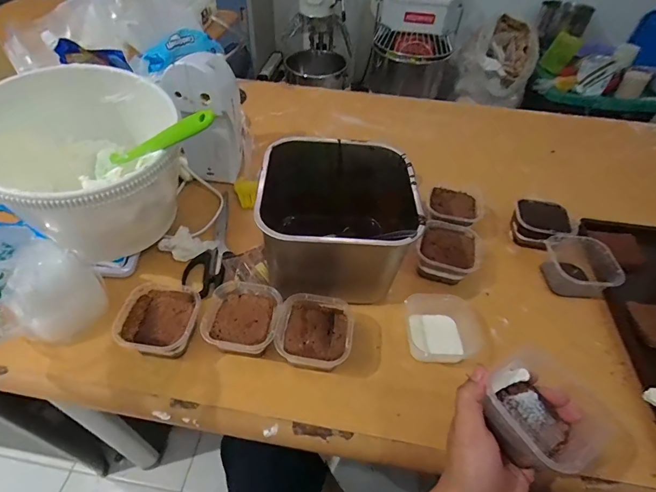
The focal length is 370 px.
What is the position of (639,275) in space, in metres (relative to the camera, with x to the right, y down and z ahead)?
(0.411, 0.039, 0.507)

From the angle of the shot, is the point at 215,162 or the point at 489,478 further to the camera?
the point at 215,162

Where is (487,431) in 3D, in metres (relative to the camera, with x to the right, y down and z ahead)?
(0.117, 0.136, 0.278)

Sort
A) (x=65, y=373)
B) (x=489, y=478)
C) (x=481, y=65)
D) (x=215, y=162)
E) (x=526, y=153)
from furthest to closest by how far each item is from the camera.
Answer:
(x=481, y=65) > (x=526, y=153) > (x=215, y=162) > (x=65, y=373) > (x=489, y=478)

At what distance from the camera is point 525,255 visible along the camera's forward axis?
530 millimetres

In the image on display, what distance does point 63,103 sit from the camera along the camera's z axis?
44.6 cm

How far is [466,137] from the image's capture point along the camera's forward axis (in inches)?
30.21

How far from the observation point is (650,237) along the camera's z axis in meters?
0.537

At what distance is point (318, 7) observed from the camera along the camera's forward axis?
5.374 feet

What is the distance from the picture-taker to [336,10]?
1.654 m

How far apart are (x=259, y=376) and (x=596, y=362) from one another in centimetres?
38.0

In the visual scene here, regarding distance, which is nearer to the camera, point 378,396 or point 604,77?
point 378,396

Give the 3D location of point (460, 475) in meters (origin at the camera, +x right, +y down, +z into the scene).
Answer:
(0.096, 0.167, 0.274)

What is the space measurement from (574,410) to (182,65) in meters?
0.593

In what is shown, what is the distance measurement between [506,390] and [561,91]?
182.7 cm

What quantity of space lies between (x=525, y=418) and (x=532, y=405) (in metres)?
0.015

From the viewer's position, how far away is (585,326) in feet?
1.512

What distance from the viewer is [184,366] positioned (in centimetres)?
39.4

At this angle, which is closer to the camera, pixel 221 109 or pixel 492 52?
pixel 221 109

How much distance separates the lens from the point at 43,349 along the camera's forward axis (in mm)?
393

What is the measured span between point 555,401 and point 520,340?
145 mm

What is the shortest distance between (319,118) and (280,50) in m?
1.697

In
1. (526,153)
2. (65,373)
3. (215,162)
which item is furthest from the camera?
(526,153)
